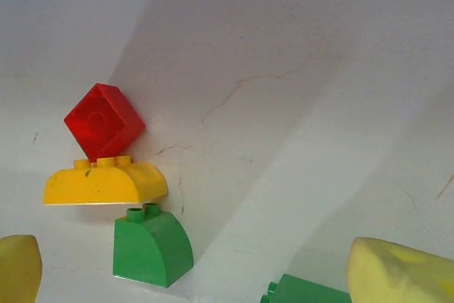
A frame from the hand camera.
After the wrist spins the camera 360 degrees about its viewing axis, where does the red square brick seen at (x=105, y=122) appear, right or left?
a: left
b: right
a
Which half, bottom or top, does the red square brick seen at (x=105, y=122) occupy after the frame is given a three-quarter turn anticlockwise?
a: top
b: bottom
a
